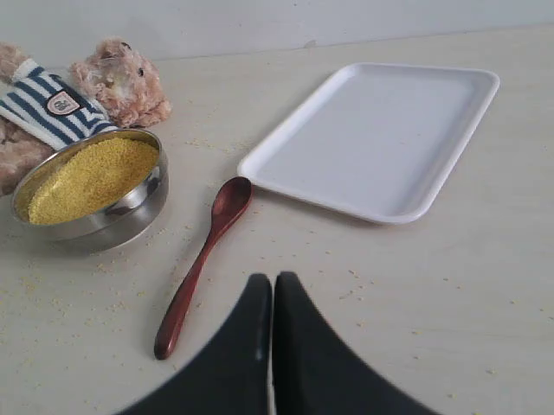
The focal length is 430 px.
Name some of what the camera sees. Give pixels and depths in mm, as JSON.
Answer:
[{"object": "wooden spoon", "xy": [176, 316], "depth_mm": 315}, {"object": "table", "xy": [485, 285], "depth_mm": 291}, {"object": "metal bowl", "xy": [120, 212], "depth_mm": 353}, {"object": "nudged bowl spilling millet", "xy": [92, 177], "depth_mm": 425}]

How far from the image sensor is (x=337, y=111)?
0.502 m

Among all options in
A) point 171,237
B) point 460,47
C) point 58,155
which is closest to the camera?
point 171,237

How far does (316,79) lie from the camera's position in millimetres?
582

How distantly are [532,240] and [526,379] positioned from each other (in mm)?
107

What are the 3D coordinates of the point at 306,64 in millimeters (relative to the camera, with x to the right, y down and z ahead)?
(46, -183, 625)

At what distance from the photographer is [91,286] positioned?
1.222 ft

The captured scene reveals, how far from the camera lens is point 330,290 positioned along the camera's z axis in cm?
31.5

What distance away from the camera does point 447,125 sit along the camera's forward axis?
43.5 centimetres

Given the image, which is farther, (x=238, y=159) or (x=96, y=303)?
(x=238, y=159)

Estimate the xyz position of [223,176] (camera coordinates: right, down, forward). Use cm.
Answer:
(-5.5, -1.3, 45.4)

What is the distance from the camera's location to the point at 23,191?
1.315ft

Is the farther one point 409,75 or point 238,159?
point 409,75

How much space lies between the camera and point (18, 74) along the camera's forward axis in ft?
1.566

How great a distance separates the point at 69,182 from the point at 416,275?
0.329m

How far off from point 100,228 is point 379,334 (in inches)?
9.09

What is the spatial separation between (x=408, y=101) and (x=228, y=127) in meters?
0.216

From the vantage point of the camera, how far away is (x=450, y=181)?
0.374 metres
